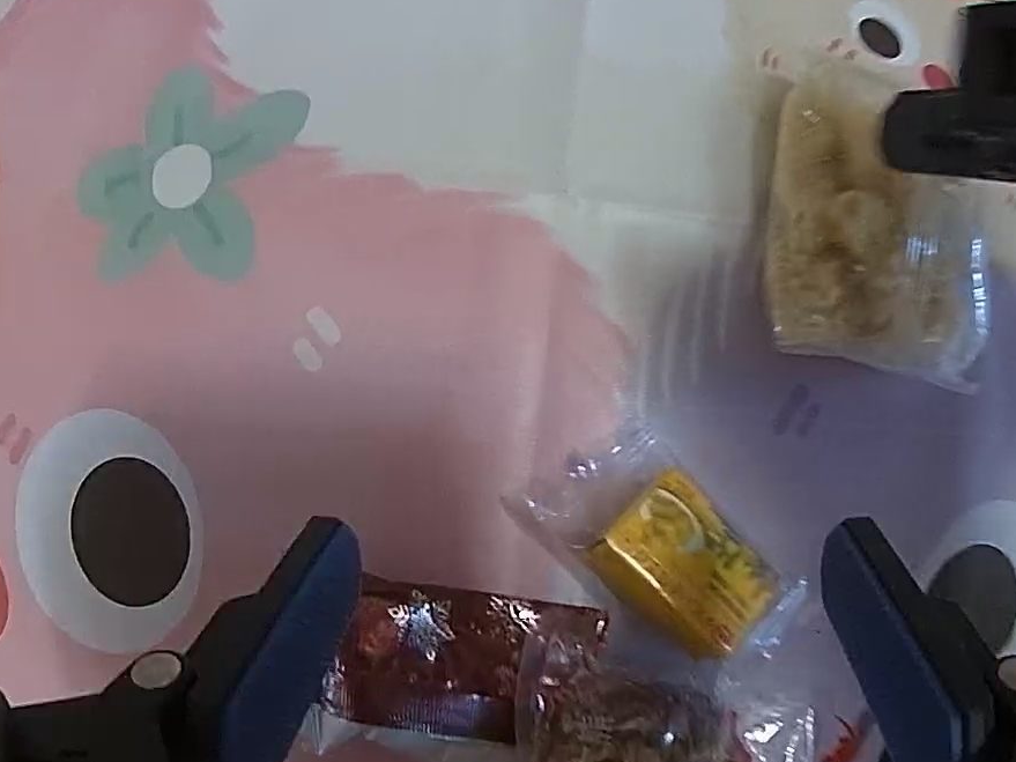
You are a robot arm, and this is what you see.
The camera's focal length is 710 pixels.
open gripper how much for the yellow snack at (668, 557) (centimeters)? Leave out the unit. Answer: 2.9
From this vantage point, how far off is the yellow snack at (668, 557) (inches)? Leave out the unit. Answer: 6.1
